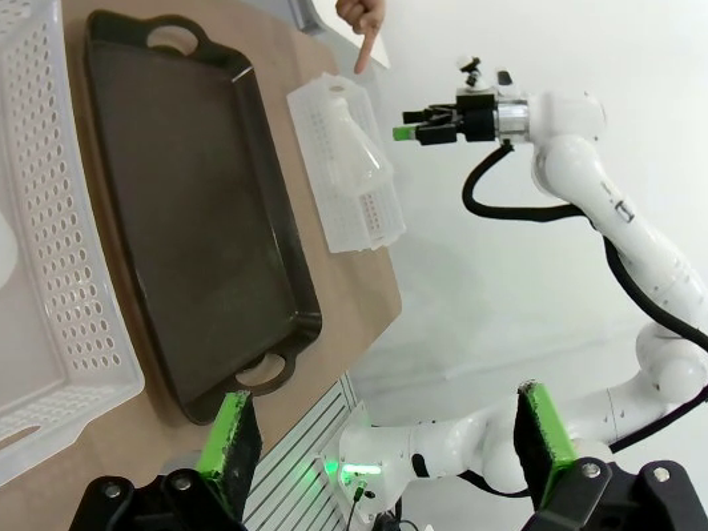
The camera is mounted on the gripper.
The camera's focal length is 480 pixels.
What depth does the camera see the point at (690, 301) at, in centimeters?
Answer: Depth: 60.0 cm.
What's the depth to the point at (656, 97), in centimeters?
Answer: About 145.5 cm.
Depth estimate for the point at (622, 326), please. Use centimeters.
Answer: 175.3 cm or so.
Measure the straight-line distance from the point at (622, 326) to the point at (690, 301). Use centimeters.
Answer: About 131.1 cm apart.
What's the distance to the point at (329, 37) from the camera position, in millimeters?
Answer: About 1071 mm from the camera.
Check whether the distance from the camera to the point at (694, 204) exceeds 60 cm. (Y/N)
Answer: Y
